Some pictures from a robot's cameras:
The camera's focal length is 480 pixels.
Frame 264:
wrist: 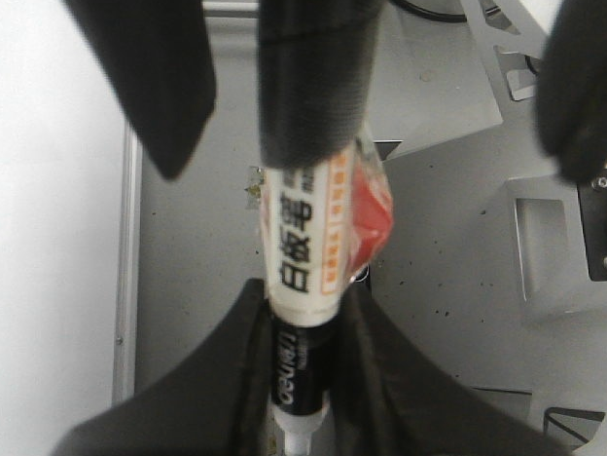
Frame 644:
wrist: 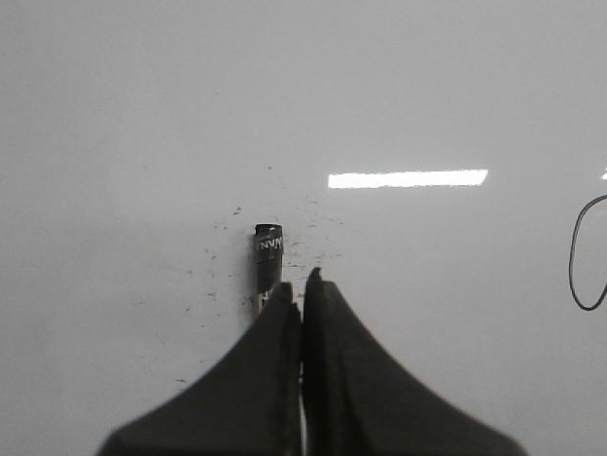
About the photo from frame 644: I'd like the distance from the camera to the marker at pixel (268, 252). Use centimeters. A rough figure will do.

34 centimetres.

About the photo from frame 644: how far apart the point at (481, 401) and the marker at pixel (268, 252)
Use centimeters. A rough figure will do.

20 centimetres.

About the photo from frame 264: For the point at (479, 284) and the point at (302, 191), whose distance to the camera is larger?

The point at (479, 284).

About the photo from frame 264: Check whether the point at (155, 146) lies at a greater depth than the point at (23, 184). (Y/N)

N.

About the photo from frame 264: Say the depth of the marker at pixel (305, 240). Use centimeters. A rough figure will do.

9 centimetres.

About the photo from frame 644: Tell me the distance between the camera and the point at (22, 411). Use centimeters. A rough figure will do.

37 centimetres.

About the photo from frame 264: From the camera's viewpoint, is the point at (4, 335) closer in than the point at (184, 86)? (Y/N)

N.

